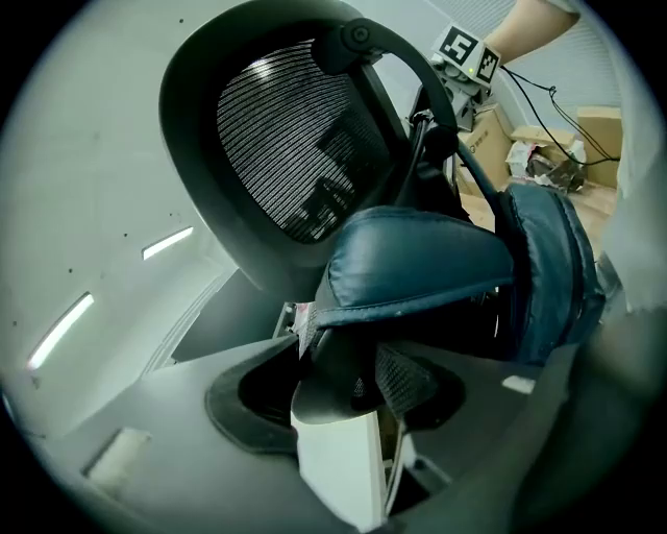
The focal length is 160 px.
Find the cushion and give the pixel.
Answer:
(417, 256)

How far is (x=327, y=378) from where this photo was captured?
0.277 feet

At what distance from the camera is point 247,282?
2.345 ft

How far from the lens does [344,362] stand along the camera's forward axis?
3.47 inches

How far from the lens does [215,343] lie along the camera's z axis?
43.7 centimetres

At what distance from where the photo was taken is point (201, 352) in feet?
1.244

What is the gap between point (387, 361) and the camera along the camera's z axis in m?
0.076

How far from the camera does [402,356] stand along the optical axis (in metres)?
0.064

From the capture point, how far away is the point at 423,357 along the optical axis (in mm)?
58
